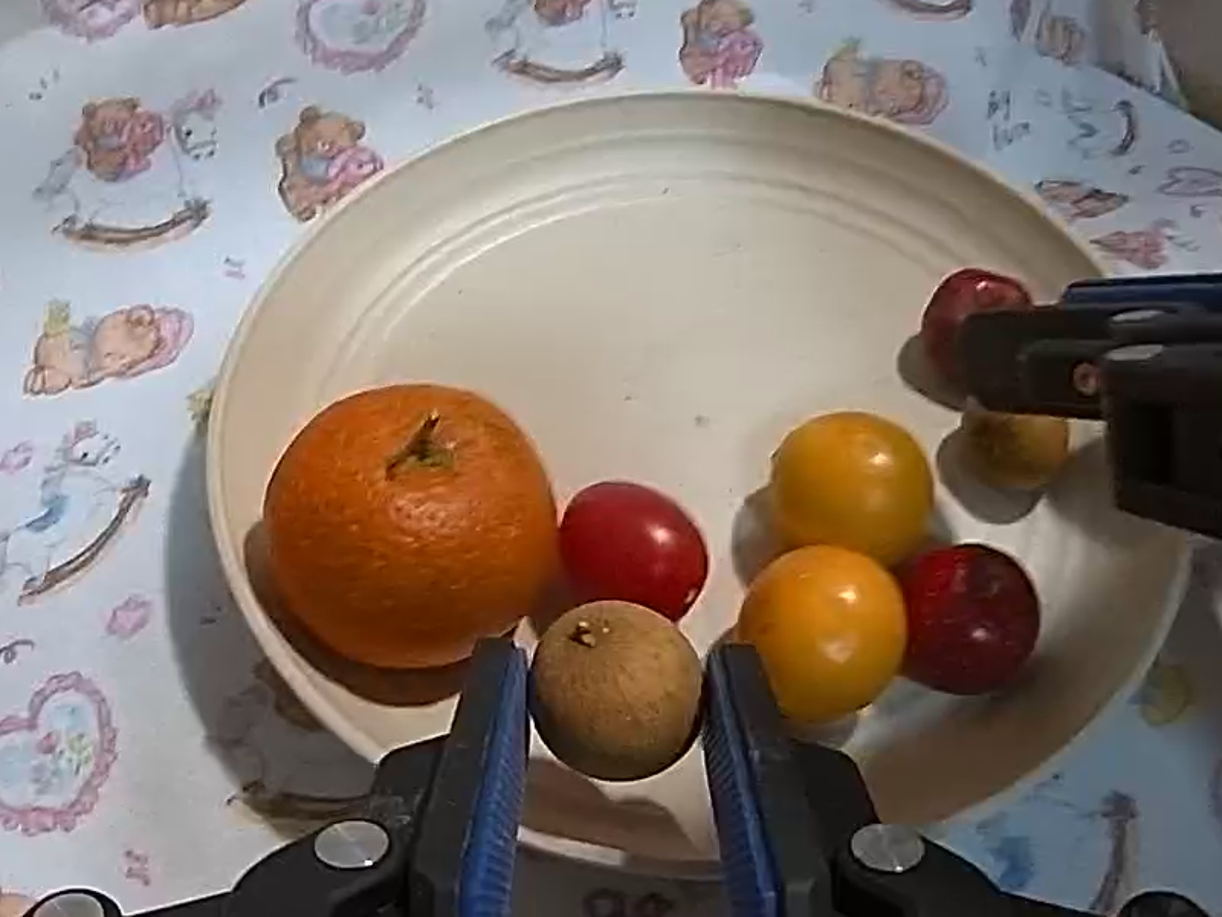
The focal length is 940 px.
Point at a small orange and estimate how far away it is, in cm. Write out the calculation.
Pixel: (410, 518)
Endpoints: (263, 527), (555, 527)
Size in the image = 555 - 263 = 292 px
Actual size: about 4.7 cm
Distance from the camera = focal length * actual size / size in the image = 940 * 4.7 / 292 = 15.1 cm
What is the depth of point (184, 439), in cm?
20.3
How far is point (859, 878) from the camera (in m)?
0.075
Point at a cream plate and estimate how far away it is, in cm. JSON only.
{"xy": [672, 278], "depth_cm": 22.2}
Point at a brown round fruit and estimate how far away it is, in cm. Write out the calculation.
Pixel: (613, 671)
Endpoints: (616, 601), (616, 781)
Size in the image = 781 - 601 = 180 px
Actual size: about 2.3 cm
Distance from the camera = focal length * actual size / size in the image = 940 * 2.3 / 180 = 12.0 cm
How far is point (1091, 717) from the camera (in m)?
0.127
